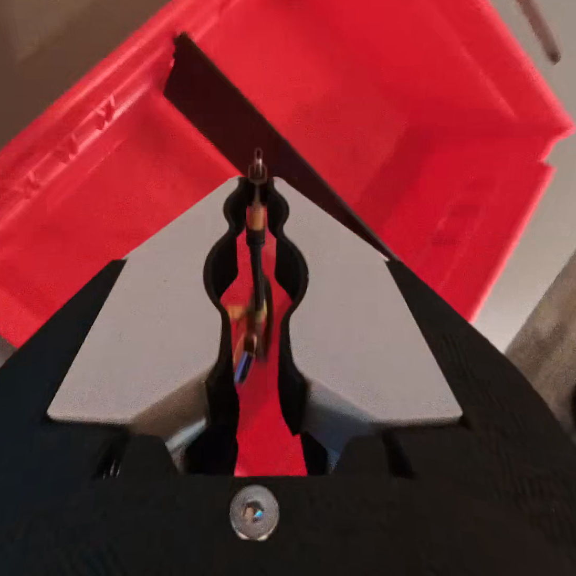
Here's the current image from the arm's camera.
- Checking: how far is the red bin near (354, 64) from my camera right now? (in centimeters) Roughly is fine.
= 31
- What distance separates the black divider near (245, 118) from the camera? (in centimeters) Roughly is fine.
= 20
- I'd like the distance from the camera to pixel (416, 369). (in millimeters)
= 77
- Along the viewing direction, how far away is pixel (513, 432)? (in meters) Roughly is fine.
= 0.07
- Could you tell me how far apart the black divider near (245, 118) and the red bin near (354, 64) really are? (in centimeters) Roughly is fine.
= 16
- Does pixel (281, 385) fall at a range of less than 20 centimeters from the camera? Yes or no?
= yes
